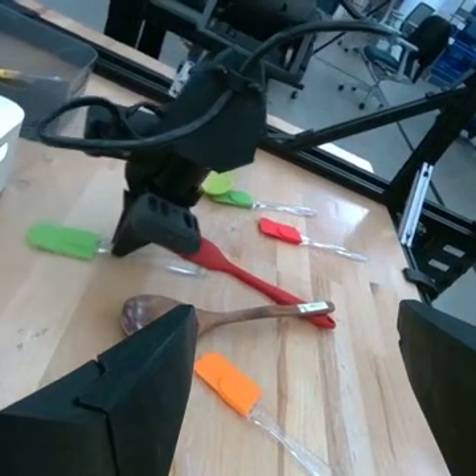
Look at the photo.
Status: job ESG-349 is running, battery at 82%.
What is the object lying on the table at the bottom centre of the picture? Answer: It is an orange spatula with a clear handle.
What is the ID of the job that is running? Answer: ESG-349
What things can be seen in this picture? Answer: Spatulas, a wooden spoon, a robot arm, a table, bins and chairs.
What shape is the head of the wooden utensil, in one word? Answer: Oval
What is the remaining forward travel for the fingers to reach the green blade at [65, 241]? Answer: ~27.4 cm.
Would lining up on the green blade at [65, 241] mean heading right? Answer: No.
